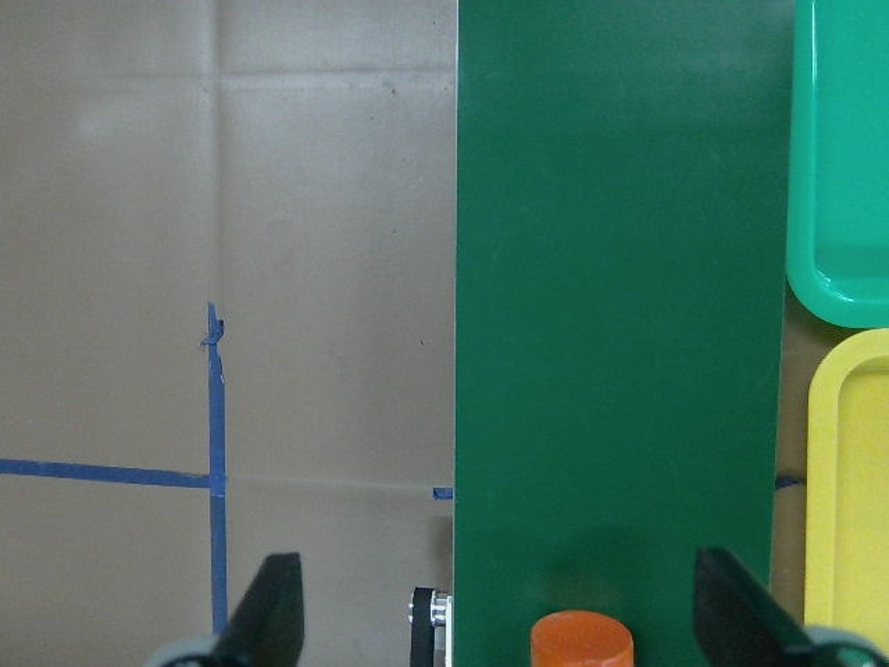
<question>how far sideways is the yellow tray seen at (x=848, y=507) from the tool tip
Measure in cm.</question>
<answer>21.0 cm to the right</answer>
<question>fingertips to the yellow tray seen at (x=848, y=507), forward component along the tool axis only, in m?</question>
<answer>0.191 m</answer>
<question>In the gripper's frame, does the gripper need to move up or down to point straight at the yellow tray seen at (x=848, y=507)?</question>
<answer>down</answer>
